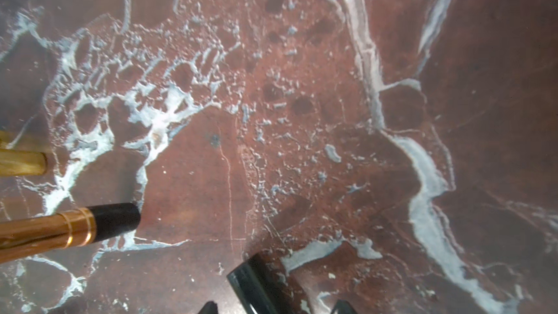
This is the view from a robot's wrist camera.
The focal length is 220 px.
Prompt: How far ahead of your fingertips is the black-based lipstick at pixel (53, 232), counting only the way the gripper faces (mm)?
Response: Approximately 22 mm

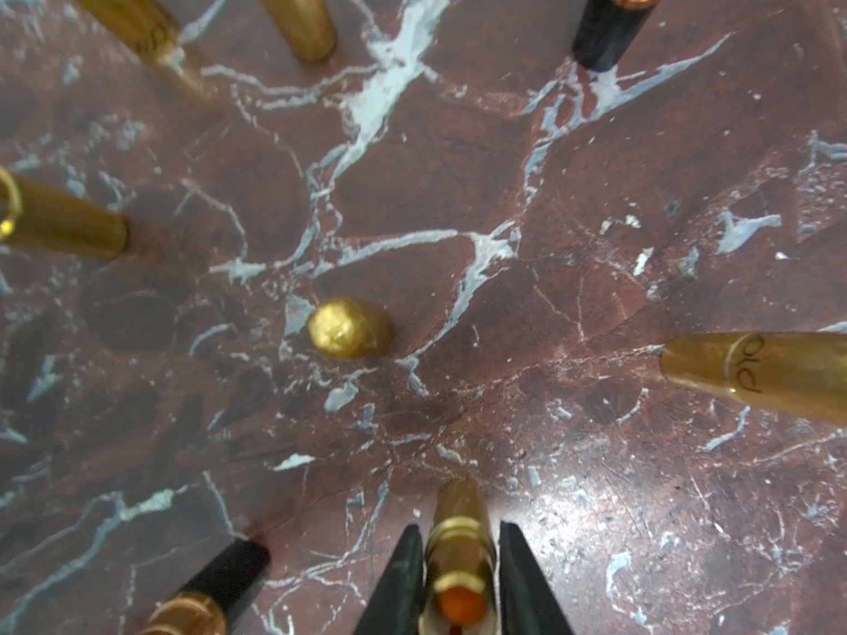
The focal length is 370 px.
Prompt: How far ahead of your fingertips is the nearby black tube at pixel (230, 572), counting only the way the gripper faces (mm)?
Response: Approximately 9 mm

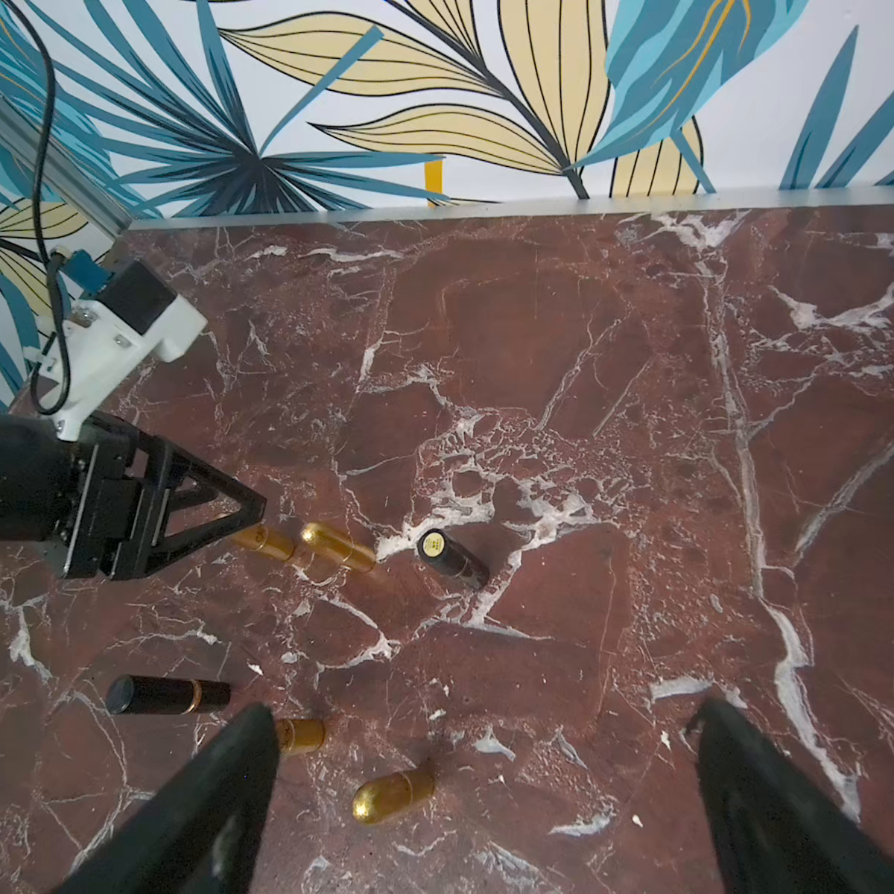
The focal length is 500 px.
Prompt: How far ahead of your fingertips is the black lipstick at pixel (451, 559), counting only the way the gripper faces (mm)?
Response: Approximately 162 mm

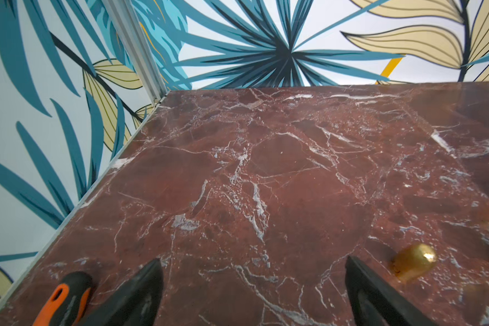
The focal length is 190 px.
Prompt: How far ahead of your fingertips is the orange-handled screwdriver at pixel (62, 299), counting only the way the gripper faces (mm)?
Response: Approximately 20 mm

